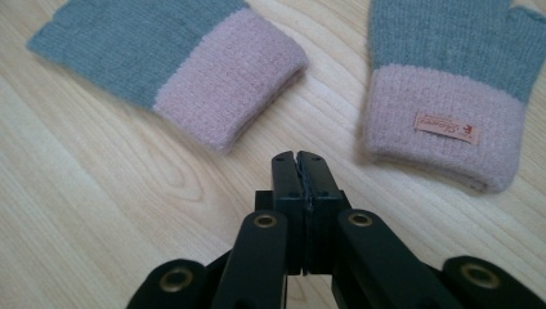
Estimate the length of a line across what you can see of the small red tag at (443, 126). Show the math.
Physical span ~ 3.3 cm
Edges: (415, 118), (478, 136)
Span in pixels = sqrt((478 - 415)**2 + (136 - 118)**2) = 66 px
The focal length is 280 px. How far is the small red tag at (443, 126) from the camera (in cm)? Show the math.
Depth = focal length * physical span / span in pixels = 280 * 3.3 / 66 = 14.0 cm
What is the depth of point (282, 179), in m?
0.088
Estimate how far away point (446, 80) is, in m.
0.152
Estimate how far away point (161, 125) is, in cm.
16.7
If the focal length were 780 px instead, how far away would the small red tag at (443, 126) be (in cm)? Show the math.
Depth = focal length * physical span / span in pixels = 780 * 3.3 / 66 = 39.0 cm
